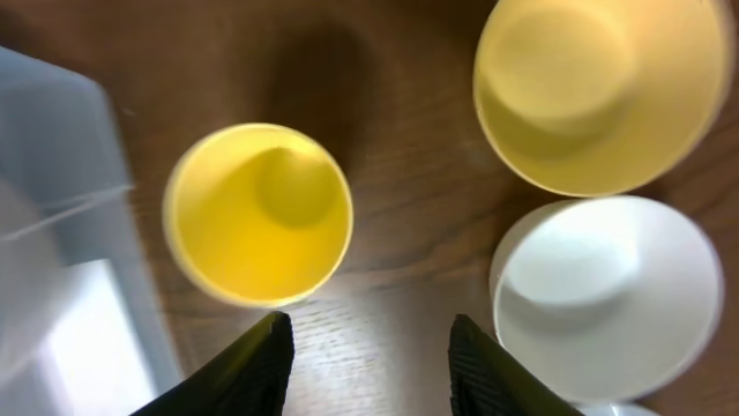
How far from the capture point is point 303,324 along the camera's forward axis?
9.96 inches

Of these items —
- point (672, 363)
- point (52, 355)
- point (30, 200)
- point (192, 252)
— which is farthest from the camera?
point (52, 355)

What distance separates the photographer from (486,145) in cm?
22.9

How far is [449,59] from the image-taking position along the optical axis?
21.9 centimetres

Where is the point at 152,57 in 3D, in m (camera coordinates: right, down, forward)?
(-0.126, -0.088, 0.219)

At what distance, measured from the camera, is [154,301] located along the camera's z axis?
248 millimetres

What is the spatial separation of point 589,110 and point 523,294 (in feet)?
0.397

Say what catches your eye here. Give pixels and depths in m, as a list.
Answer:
- yellow bowl [589, 86]: 0.219 m
- white bowl [606, 294]: 0.245 m
- yellow cup [256, 214]: 0.229 m

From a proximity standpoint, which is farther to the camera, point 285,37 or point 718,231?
point 718,231

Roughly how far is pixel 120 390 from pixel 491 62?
32.6 cm

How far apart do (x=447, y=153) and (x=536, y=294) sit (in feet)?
0.364

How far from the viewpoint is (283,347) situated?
0.081 meters

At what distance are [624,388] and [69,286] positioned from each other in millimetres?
348

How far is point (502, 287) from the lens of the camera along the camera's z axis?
0.244 metres

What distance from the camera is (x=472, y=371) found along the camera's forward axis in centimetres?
8.4

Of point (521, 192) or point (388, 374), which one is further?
point (388, 374)

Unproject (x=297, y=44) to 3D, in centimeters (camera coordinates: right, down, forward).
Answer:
(-4.0, -9.4, 21.8)

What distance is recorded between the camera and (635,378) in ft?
0.702
